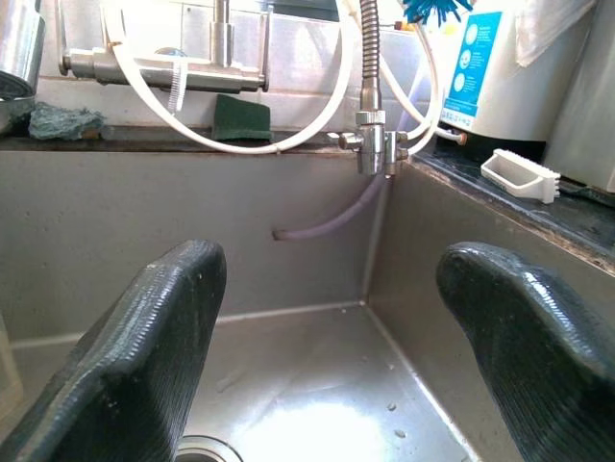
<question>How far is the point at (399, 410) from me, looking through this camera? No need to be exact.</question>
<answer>39 centimeters.</answer>
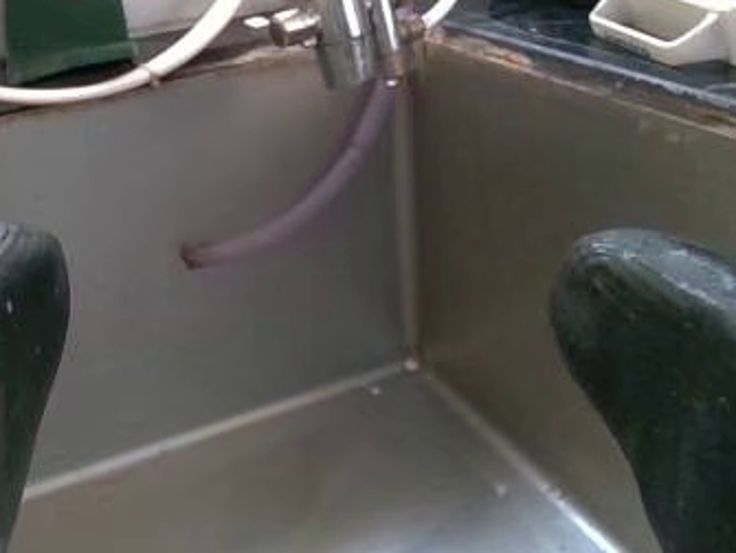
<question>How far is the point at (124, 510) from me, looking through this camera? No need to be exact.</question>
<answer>46 centimeters.</answer>
